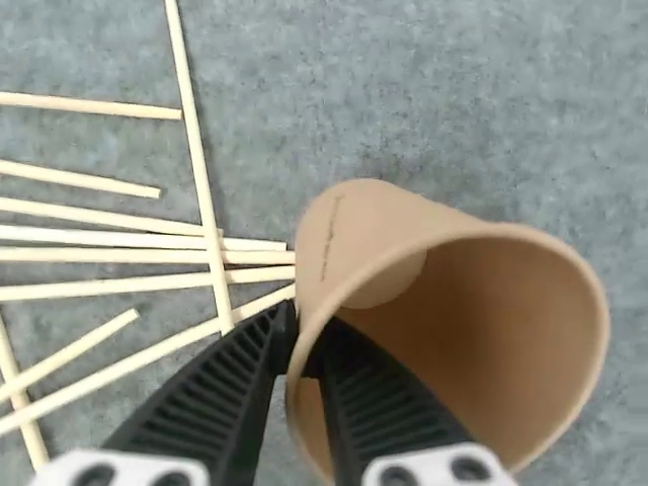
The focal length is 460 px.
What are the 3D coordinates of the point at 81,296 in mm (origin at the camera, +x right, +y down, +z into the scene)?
(-108, 22, 196)

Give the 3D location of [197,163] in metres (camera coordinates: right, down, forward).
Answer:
(-0.063, -0.037, 0.211)

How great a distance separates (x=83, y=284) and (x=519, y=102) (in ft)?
0.737

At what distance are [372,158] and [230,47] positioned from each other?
93mm

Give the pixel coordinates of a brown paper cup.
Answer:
(456,335)

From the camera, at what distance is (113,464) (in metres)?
0.072

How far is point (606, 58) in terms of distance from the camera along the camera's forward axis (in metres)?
0.248

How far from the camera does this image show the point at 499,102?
23.6cm

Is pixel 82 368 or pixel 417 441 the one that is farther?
pixel 82 368

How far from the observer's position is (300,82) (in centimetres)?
23.1

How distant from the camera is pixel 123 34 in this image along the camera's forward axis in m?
0.233

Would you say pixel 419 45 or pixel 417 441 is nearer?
pixel 417 441

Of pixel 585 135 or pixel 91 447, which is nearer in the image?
pixel 91 447

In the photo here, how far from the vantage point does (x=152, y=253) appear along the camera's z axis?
19.7 centimetres

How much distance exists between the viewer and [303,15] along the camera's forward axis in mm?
243

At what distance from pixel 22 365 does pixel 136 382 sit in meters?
0.047

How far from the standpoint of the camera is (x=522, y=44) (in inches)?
9.73
